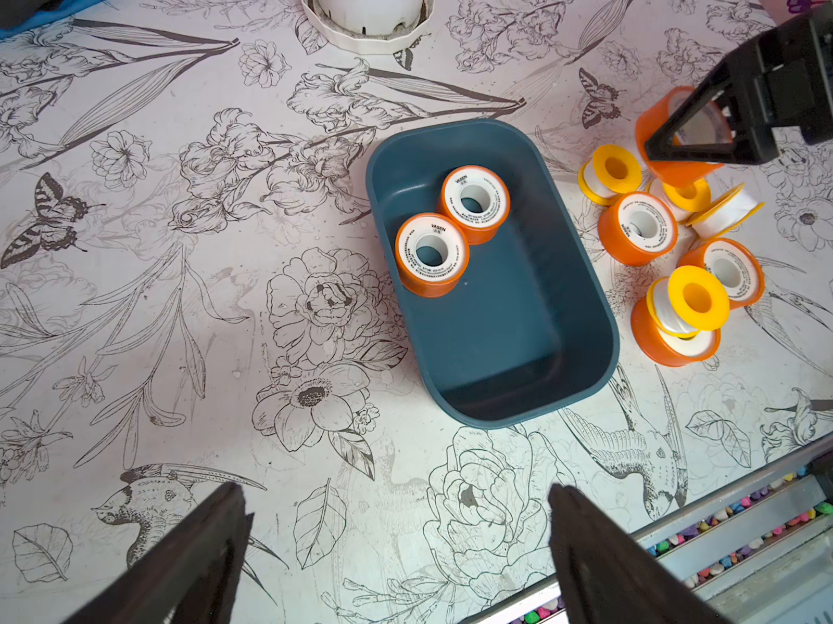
remaining TCP advance to the orange spool at (720, 256)? Tell me briefly.
=> About 28 cm, forward only.
How far is the orange spool at (720, 256) laterally from where the fingertips are? Tell me briefly.
=> Should be 33 cm to the right.
